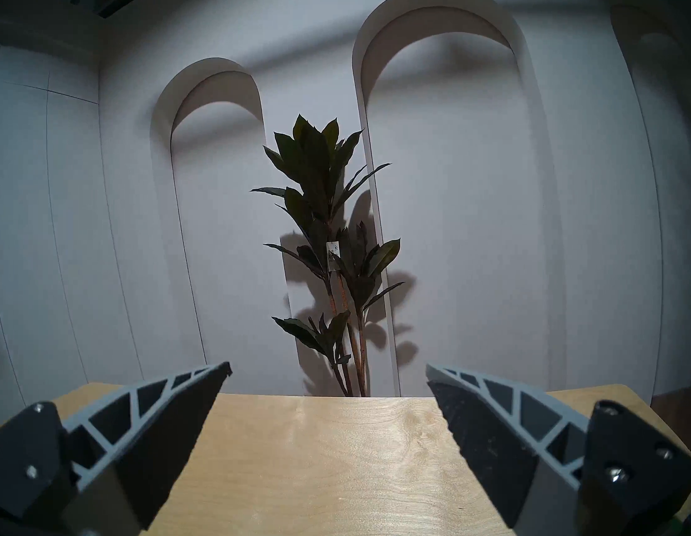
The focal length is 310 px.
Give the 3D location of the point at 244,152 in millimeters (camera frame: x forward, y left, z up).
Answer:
(1757, 594, 691)

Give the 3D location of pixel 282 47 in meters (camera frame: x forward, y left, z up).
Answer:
(1.447, 0.310, 1.122)

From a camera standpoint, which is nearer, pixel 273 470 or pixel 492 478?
pixel 492 478

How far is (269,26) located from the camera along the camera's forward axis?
57.03 inches

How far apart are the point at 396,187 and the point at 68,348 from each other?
2.027 m

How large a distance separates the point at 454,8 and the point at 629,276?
155.0 cm

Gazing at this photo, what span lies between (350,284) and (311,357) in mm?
521

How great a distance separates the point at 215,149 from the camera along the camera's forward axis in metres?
1.805

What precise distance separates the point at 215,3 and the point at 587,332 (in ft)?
8.490

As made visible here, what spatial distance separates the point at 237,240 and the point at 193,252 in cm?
35.0

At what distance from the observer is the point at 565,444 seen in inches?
2.48

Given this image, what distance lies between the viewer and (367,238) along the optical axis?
1437 millimetres

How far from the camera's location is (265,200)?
1753mm

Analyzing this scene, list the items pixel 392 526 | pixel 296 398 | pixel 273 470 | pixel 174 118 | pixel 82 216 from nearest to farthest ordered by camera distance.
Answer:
pixel 392 526, pixel 273 470, pixel 296 398, pixel 82 216, pixel 174 118

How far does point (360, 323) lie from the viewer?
4.706ft

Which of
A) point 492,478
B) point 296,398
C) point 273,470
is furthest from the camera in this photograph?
point 296,398

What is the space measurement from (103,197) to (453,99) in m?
2.165

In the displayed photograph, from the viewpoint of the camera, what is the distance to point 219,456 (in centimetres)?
38.9

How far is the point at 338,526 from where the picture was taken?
26.2 centimetres

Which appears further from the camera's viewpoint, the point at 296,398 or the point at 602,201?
the point at 602,201

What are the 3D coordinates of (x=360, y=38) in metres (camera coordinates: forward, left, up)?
(1.392, -0.080, 1.120)

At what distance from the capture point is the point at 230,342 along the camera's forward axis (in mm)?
1924

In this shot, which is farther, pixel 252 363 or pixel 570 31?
pixel 252 363
